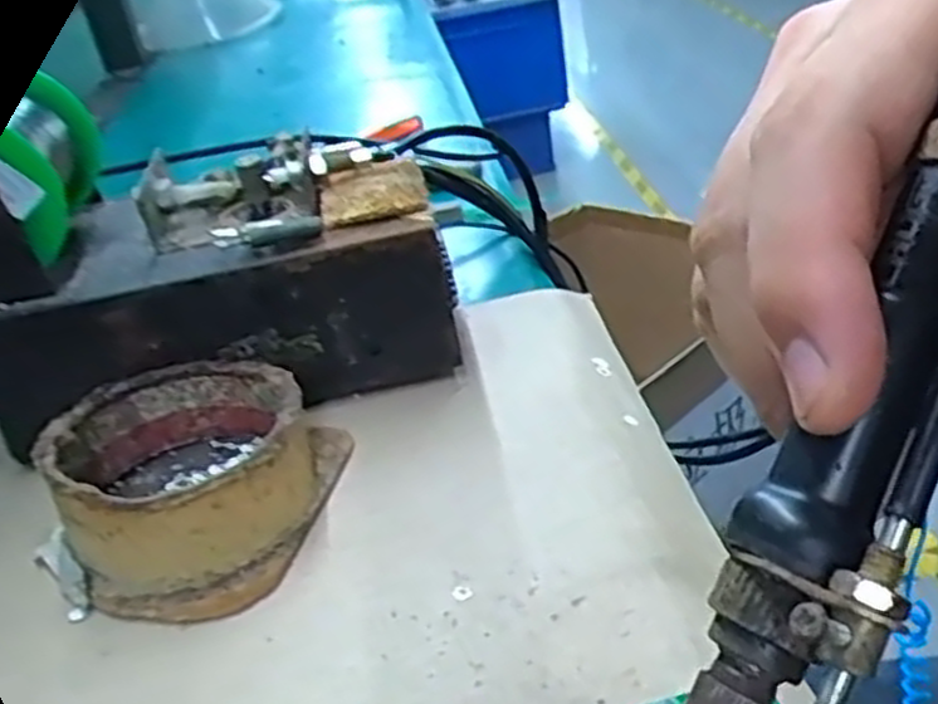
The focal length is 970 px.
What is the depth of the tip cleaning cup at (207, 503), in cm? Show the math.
Edges: (31, 451), (352, 451)
Actual size ≈ 11.0 cm
Apparent size = 352 - 31 = 321 px
Depth = focal length × actual size / apparent size = 970 × 11.0 / 321 = 33.2 cm
